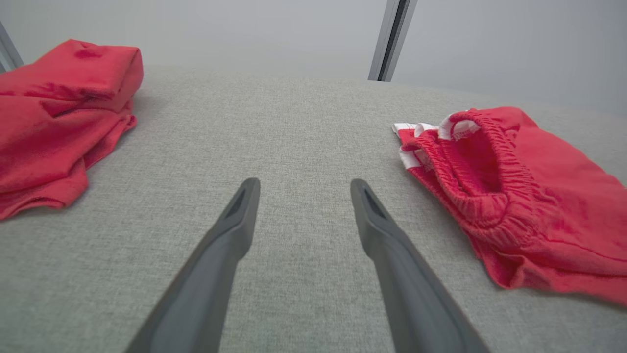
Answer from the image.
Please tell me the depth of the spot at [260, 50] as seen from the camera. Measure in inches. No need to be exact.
25 inches.

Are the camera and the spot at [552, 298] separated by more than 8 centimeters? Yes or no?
Yes.

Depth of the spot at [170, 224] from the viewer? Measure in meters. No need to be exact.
0.15 meters.

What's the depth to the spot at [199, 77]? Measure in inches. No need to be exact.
13 inches.

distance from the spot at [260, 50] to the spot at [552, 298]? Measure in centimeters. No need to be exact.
69 centimeters.

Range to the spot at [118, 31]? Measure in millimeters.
583 millimeters.

